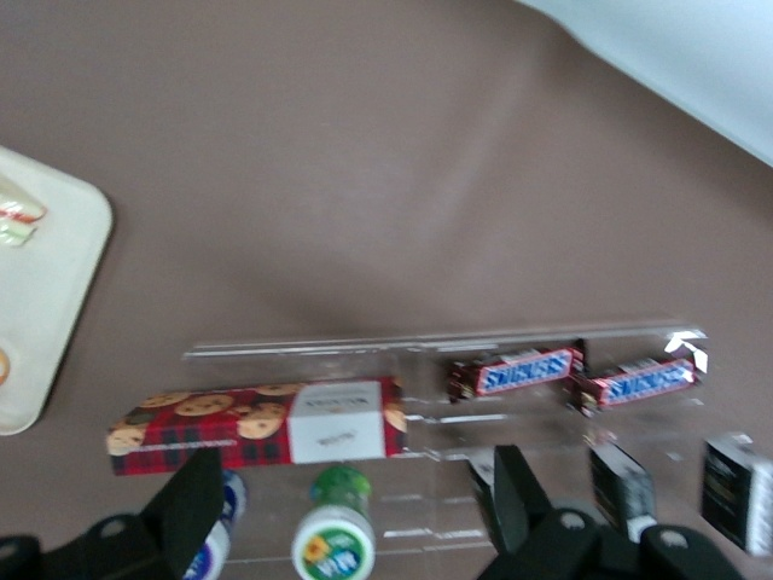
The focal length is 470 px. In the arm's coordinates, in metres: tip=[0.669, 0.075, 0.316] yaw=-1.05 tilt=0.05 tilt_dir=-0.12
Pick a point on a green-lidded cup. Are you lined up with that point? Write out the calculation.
Green-lidded cup: pixel (336, 539)
Spot straight below the gripper: (374, 315)
Error right in the picture: about -0.027 m
Error up in the picture: about -0.131 m
Picture right, in the arm's axes = (cos(yaw), sin(yaw)) = (cos(-1.05), sin(-1.05)) = (0.498, -0.867)
Picture up, in the arm's axes = (-sin(yaw), cos(yaw)) = (0.867, 0.498)
Move = error right * picture right + error up * picture up = -0.027 * (0.498, -0.867) + (-0.131) * (0.867, 0.498) = (-0.127, -0.042) m
New position = tip + move = (0.669, 0.075) + (-0.127, -0.042) = (0.542, 0.033) m
Length of the move = sqrt((-0.127)^2 + (-0.042)^2) = 0.134 m
Lined up (within 0.02 m)? 0.134 >= 0.02, so no
